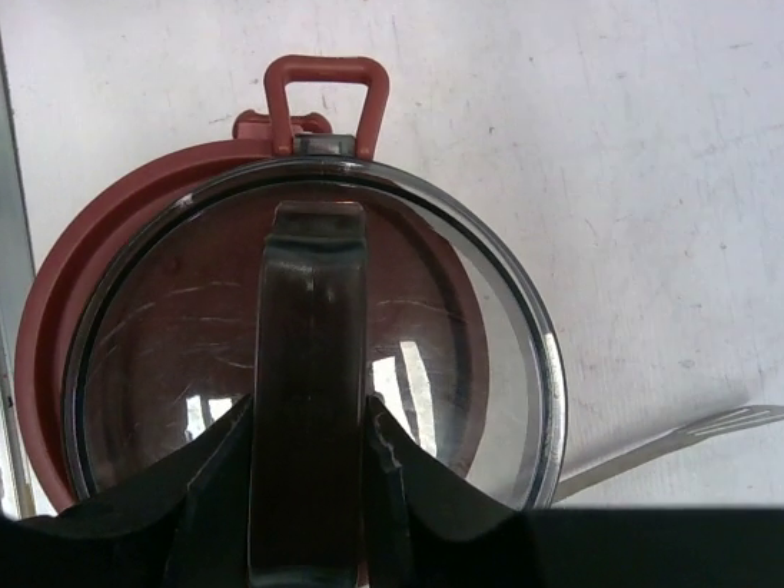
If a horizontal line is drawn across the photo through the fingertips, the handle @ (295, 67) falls above it.
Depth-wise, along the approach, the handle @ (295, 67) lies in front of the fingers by 3 in.
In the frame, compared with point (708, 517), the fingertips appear higher.
